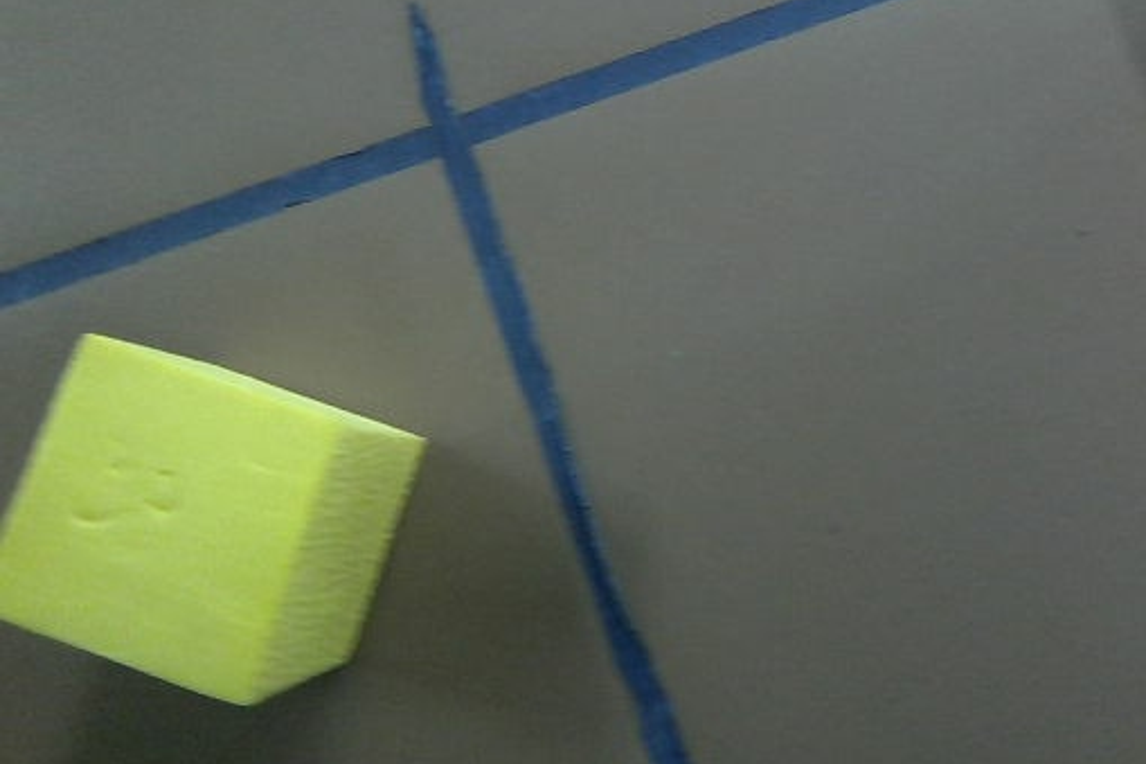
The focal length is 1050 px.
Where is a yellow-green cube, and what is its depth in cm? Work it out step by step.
Location: (203, 517)
Opposite edges: (25, 464), (375, 588)
Apparent size = √((375 − 25)² + (588 − 464)²) = 371 px
Physical size ≈ 8.3 cm
Depth = focal length × physical size / apparent size = 1050 × 8.3 / 371 = 23.5 cm
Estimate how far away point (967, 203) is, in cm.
28.7
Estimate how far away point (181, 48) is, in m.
0.296
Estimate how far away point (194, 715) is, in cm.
26.3
